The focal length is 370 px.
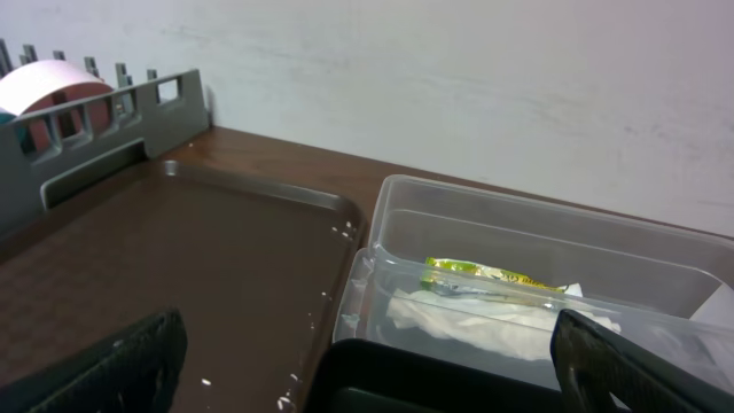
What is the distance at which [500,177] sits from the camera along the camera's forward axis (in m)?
0.595

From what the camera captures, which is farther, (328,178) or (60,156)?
(328,178)

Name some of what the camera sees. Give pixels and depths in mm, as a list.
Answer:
- tub (516, 231): 352 mm
- black tray (436, 379): 244 mm

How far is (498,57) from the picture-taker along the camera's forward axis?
522 millimetres

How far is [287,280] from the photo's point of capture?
0.342 metres

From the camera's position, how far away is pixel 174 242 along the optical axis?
36.4cm

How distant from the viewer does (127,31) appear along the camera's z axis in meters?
0.601

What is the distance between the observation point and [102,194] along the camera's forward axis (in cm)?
40.7

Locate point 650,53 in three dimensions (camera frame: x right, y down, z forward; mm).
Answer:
(378, -199, 484)

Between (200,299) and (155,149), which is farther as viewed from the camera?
(155,149)

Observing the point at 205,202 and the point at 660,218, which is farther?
the point at 660,218

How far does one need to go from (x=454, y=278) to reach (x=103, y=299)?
11.39 inches

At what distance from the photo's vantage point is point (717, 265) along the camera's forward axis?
32.0 cm

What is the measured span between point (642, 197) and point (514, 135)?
0.222 meters

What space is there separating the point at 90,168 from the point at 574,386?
0.487 metres

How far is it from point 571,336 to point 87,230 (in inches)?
16.51

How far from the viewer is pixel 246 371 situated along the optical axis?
0.850 feet

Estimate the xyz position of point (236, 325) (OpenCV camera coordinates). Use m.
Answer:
(-0.100, 0.095, 0.291)
